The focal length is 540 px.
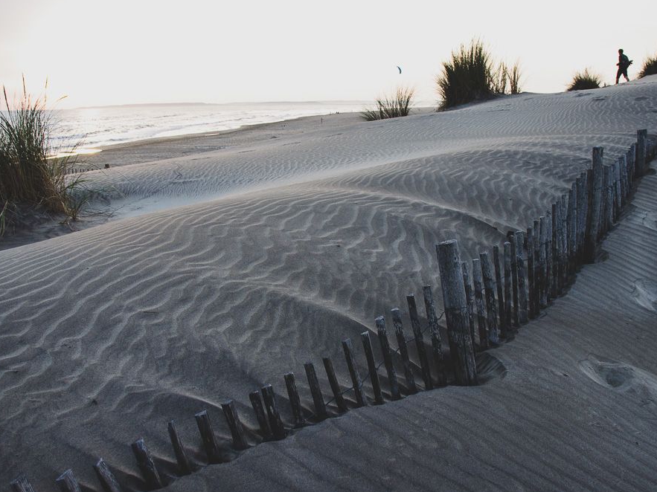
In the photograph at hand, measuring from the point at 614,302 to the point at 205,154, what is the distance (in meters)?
11.3

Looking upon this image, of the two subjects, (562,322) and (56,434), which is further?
(562,322)

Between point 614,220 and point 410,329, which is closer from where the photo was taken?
point 410,329

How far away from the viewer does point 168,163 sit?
1126 cm

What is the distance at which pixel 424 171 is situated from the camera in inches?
272

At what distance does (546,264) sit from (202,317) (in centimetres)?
247

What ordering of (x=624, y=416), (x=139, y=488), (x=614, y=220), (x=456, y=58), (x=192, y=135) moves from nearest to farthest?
(x=139, y=488) < (x=624, y=416) < (x=614, y=220) < (x=456, y=58) < (x=192, y=135)

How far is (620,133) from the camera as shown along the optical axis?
928 cm

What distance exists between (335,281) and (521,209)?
2.74m

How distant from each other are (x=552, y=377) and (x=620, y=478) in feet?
2.48

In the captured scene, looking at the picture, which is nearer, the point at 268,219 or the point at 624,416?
the point at 624,416

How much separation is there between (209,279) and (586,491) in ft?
8.81

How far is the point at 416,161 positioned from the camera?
24.6 ft

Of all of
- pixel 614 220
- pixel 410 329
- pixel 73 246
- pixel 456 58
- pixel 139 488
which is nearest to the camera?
pixel 139 488

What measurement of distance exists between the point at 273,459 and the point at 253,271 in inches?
76.6

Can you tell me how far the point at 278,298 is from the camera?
3782 millimetres

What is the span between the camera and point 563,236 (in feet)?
13.7

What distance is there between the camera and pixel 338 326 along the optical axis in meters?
3.57

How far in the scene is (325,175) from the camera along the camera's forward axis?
8.79 metres

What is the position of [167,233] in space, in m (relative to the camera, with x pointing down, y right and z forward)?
(-0.11, -1.40, 4.73)

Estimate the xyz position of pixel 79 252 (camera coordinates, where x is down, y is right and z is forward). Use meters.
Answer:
(0.05, -2.01, 4.41)

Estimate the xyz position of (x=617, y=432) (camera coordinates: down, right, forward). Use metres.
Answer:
(0.94, 1.46, 2.69)

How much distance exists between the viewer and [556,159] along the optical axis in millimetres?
7435
